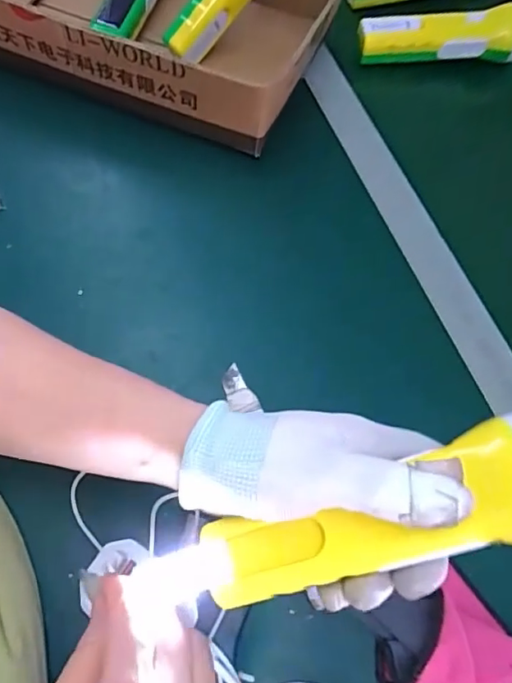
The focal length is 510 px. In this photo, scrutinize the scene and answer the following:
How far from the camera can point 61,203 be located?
1.510 ft

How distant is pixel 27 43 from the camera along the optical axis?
1.507 ft

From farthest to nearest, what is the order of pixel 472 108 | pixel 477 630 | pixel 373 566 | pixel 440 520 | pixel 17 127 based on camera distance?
pixel 472 108, pixel 17 127, pixel 477 630, pixel 373 566, pixel 440 520

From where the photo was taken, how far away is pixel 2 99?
1.630 ft

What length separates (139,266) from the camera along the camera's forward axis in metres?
0.437

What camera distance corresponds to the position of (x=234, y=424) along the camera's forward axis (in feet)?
0.810

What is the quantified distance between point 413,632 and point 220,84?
0.429m

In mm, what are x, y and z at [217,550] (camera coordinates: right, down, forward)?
(-21, 106, 255)

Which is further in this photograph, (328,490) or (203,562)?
(203,562)

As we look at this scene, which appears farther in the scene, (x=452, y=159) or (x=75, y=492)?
(x=452, y=159)

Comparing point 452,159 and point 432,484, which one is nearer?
point 432,484

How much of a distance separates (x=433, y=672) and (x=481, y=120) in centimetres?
59.4

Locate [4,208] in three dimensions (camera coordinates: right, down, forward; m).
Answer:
(-0.233, -0.122, 0.444)

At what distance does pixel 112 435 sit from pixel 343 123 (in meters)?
0.422

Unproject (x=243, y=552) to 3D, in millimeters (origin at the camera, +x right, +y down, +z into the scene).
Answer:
(-8, 105, 251)

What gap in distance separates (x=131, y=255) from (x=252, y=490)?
0.902 ft

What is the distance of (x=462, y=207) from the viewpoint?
2.443 ft

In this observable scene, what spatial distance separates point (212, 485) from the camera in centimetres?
23.9

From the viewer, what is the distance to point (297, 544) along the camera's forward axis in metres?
0.242

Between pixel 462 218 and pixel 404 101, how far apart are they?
0.664 ft

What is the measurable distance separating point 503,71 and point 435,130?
0.277ft

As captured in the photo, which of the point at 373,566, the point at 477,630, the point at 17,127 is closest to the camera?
the point at 373,566

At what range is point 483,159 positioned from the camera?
2.291ft
